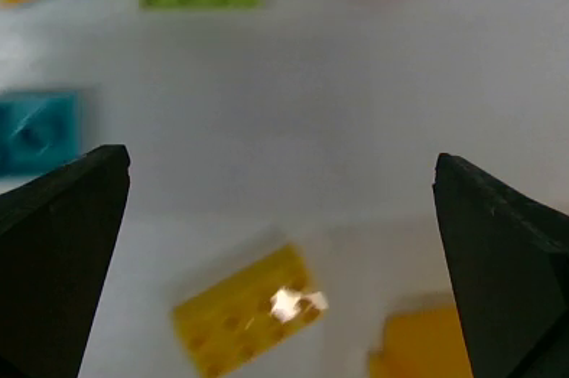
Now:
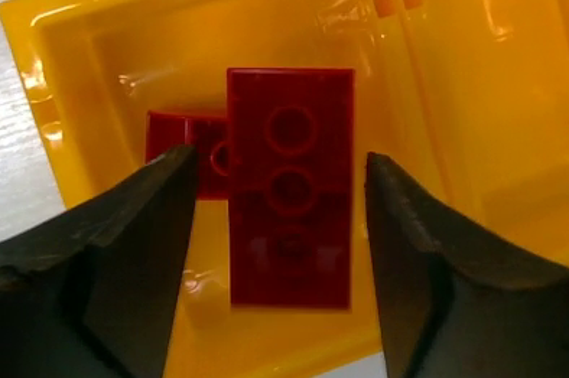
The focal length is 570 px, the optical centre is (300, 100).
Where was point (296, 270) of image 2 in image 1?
out of view
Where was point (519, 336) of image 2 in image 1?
on the gripper
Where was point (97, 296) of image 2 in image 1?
on the gripper
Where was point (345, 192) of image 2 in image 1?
moved
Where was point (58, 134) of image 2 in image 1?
out of view
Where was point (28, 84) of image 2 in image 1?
out of view
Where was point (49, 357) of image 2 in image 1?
on the gripper
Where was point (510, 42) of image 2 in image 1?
out of view
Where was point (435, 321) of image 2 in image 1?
on the gripper
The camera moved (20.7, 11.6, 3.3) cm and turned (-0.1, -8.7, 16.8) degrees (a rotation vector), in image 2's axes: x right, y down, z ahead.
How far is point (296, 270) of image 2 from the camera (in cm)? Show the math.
Match in image 1: out of view, so can't triangulate
Estimated depth ~ 16.0 cm
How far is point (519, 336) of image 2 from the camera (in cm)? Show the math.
Match in image 1: it moves with the camera, so can't triangulate
Estimated depth ~ 4.9 cm
